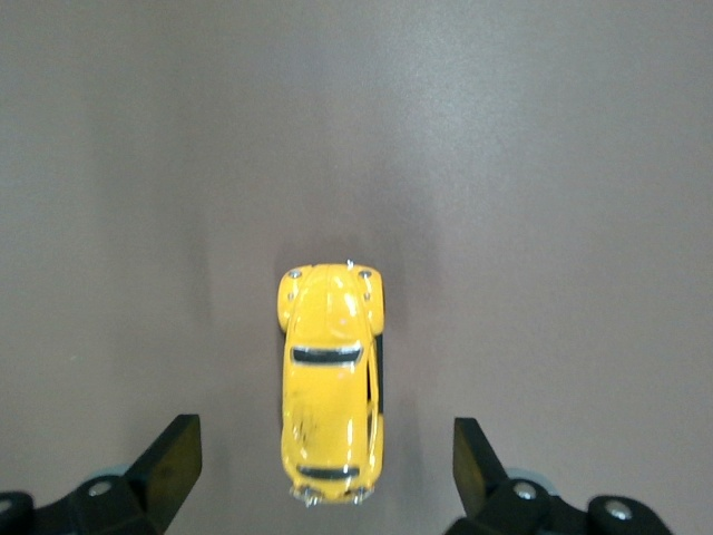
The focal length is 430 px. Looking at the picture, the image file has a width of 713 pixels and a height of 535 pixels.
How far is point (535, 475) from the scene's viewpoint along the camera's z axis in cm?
19.9

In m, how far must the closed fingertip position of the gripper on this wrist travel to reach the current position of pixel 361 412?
0.013

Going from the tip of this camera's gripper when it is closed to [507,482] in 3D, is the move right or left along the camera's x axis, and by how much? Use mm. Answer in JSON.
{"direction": "right", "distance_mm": 49}

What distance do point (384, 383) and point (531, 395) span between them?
0.069m

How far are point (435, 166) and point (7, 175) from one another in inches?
8.00

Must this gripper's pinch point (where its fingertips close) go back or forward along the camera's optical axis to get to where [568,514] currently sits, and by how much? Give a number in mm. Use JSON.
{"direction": "back", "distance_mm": 62}

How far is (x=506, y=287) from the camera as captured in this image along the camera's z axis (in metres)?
0.200

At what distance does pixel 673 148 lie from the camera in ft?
0.645

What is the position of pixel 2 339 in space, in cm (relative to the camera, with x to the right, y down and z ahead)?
(-17.2, 3.4, 20.7)

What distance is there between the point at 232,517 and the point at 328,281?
0.129 metres

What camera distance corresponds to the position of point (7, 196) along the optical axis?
0.671 feet

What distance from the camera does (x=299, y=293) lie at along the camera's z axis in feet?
0.582

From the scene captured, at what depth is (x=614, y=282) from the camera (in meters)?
0.199

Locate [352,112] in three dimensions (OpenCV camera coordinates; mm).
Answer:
(-3, -73, 199)

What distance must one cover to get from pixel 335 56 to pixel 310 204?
0.070 m

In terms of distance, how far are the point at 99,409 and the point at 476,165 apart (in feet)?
0.700

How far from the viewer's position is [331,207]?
7.91 inches

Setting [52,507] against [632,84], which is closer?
[52,507]

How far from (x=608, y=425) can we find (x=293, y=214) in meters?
0.178

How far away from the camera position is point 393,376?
7.98 inches

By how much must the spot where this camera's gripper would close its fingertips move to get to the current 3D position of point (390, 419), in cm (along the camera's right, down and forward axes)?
(2.6, 1.1, 3.9)

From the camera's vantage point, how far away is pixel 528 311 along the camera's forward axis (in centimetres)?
20.0

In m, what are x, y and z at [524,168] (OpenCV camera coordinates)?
(0.076, -0.046, 0.198)

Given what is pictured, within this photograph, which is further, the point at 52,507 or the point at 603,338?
the point at 603,338
